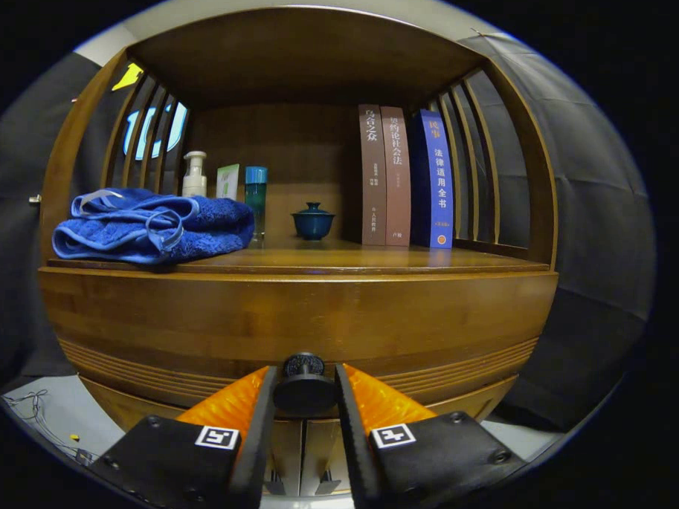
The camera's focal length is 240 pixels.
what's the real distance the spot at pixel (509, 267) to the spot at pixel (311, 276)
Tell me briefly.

Close to 18.3 cm.

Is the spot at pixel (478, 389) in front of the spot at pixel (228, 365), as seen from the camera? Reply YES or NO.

NO

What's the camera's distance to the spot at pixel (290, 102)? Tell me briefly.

Approximately 45.6 cm.

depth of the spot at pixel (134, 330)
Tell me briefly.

About 12.2 cm.

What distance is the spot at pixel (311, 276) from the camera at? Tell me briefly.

Depth: 14.9 cm.

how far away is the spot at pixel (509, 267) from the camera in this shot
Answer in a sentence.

The camera is 18.8 cm from the spot at pixel (509, 267).

